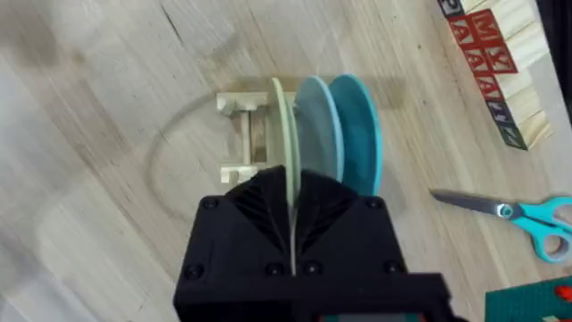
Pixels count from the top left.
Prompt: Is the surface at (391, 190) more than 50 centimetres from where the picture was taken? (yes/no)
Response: No

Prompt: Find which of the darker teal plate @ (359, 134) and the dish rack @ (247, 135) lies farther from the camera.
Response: The dish rack

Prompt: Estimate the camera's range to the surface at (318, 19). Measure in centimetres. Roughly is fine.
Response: ~30 centimetres

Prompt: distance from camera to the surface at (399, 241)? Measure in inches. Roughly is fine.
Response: ~14 inches

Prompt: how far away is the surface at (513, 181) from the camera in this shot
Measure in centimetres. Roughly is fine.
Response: ~36 centimetres

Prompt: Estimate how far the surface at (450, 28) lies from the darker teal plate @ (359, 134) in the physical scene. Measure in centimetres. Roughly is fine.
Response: ~17 centimetres

